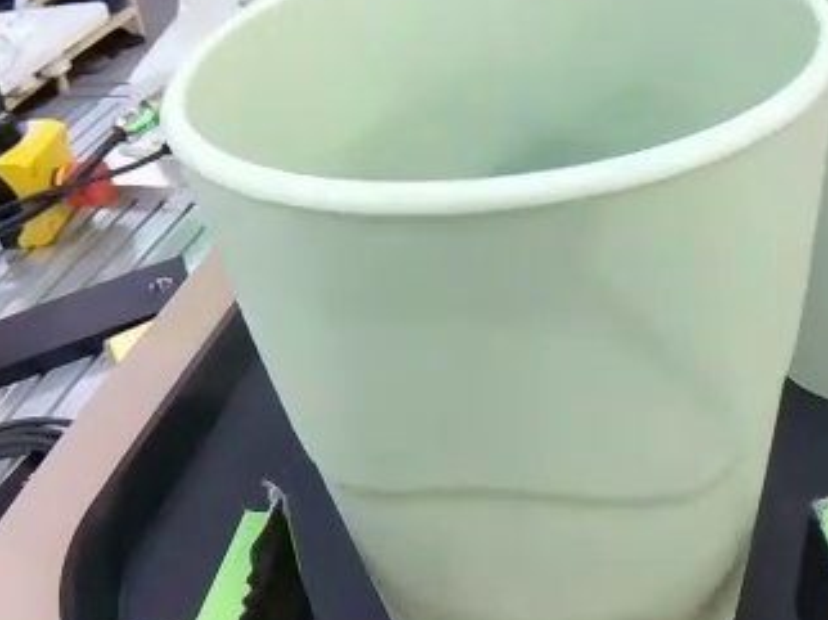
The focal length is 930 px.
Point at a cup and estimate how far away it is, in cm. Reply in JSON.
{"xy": [515, 400], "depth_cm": 9.8}
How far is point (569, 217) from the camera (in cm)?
8.4
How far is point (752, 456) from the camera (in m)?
0.126
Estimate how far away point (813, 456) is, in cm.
25.6
